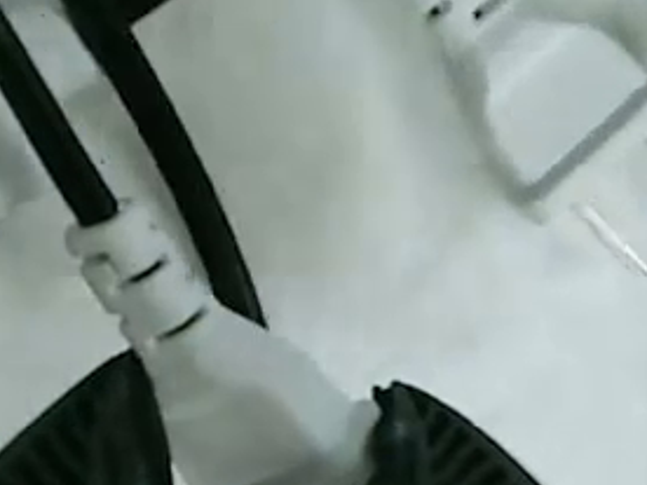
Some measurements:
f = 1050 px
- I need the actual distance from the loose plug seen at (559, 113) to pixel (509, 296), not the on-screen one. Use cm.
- 2.9 centimeters
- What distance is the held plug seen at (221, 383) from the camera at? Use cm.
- 12.1 centimeters
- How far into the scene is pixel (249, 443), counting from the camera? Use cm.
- 12.3 centimeters
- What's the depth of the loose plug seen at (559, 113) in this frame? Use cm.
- 13.3 centimeters
